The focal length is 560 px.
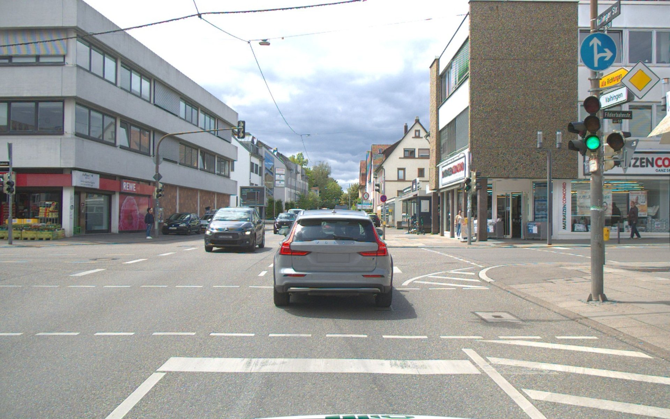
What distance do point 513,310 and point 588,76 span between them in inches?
847

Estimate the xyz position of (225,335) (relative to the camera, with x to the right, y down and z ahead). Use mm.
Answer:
(-1392, 1489, 6807)

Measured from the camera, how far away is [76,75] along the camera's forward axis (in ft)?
98.9

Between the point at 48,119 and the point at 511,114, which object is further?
the point at 48,119

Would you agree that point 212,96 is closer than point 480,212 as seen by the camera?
No

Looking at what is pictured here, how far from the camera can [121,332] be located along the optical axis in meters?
6.94

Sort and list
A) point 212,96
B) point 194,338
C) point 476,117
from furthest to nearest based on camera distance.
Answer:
1. point 212,96
2. point 476,117
3. point 194,338

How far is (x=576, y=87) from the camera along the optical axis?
2642 centimetres

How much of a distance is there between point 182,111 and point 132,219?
12.9 metres

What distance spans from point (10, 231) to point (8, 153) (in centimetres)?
407

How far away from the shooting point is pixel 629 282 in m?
10.6

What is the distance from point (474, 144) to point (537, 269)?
46.1 ft

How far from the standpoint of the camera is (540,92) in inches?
1040

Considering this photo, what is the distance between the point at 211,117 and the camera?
183 ft

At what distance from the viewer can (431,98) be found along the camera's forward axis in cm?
3768

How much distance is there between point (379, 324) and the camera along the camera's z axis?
7513 mm

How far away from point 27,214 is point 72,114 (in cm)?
696

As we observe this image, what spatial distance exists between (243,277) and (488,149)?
16918 millimetres

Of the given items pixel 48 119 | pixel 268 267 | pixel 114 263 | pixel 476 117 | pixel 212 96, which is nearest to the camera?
pixel 268 267

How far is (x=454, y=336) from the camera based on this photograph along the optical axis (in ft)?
22.4

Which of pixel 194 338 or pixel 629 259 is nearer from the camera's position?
pixel 194 338

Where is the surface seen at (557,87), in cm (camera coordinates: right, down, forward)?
(1007, -523, 2616)

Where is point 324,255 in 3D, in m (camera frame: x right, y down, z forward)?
(-0.23, 0.66, 7.85)
